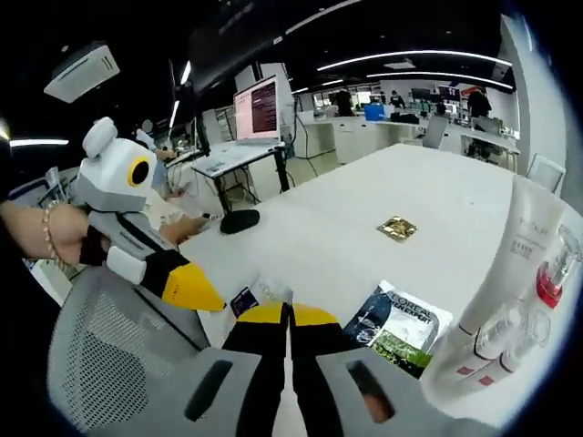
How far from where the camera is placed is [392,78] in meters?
3.785

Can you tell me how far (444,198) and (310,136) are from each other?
3.422m

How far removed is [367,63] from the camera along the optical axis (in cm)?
362.1

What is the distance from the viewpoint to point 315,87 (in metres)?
4.412

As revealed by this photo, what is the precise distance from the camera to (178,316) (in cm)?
22.4

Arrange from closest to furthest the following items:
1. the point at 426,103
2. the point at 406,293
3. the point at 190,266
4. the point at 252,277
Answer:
the point at 190,266 < the point at 406,293 < the point at 252,277 < the point at 426,103

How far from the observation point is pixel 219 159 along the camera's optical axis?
0.620 meters

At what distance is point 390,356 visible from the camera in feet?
0.475

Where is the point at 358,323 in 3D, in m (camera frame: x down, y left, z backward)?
(0.124, -0.083, -0.193)

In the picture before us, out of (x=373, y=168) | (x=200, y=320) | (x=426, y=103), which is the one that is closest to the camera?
(x=200, y=320)

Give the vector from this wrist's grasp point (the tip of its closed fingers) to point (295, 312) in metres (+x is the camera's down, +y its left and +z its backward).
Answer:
(-0.006, 0.008, 0.034)

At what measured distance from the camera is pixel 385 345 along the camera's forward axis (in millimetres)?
158

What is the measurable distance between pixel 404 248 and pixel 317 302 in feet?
0.577

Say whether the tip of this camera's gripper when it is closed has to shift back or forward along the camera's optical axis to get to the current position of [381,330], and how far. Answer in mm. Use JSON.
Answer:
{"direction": "forward", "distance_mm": 48}

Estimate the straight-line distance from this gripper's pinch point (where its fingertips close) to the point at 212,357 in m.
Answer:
0.085

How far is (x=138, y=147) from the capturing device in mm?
121

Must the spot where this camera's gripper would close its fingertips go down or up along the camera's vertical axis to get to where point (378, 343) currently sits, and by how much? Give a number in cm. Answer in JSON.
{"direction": "down", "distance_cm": 8.2}

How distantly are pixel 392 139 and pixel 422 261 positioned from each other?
270.3 cm

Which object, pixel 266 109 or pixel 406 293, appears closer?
pixel 406 293

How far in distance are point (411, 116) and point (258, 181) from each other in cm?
212.8

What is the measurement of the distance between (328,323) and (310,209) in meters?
0.391

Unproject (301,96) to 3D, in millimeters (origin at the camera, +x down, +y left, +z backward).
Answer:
(-3388, -342, -4553)

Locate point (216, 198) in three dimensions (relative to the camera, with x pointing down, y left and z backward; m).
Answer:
(-0.211, 0.714, -1.804)

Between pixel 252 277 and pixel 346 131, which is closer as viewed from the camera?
pixel 252 277

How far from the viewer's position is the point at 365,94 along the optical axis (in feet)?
14.112

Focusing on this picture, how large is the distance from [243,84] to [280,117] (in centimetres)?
442.0

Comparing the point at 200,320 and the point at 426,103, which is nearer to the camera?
the point at 200,320
